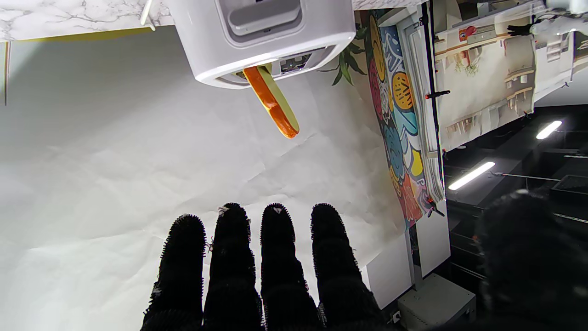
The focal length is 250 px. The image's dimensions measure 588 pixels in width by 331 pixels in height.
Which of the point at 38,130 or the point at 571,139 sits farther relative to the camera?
the point at 571,139

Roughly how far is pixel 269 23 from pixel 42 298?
2.545 ft

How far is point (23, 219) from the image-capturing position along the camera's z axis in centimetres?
53.2

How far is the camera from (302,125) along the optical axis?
868 millimetres

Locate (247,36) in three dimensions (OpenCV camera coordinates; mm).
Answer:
(-26, -88, 166)

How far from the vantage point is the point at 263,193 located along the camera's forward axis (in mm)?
810

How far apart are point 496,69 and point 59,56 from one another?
12.395ft

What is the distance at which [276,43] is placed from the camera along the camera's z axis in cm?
16.8

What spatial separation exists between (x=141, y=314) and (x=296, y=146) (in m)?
0.656

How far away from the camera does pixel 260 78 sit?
0.739ft

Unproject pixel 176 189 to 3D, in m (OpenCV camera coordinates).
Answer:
(-0.304, 0.057, 0.685)

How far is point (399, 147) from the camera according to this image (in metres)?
1.245

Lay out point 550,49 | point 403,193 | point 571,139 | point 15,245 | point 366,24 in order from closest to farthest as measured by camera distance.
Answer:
point 15,245 → point 366,24 → point 403,193 → point 550,49 → point 571,139

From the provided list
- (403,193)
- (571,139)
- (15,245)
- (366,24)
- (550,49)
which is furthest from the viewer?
(571,139)

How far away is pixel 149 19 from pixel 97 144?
0.323m

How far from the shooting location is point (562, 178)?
348.3 cm

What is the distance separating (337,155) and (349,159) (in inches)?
2.94

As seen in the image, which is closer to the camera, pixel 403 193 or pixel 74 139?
pixel 74 139

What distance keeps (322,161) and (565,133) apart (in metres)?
5.831

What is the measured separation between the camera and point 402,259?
2279mm

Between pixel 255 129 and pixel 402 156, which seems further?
pixel 402 156

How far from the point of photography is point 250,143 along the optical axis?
779mm

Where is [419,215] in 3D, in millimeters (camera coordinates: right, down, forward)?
(692, 246, 1311)
